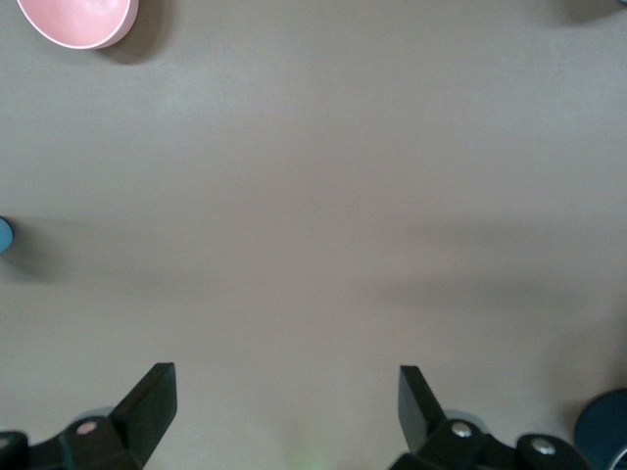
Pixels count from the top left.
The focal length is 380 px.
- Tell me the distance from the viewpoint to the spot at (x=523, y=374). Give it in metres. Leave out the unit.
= 0.557
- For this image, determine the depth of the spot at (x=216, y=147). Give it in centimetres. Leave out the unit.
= 50.1
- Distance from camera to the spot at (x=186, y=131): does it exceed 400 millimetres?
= Yes.
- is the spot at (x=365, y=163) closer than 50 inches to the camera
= Yes.
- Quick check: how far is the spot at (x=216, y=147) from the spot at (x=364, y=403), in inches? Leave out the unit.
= 17.4
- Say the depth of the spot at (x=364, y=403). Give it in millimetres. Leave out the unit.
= 589
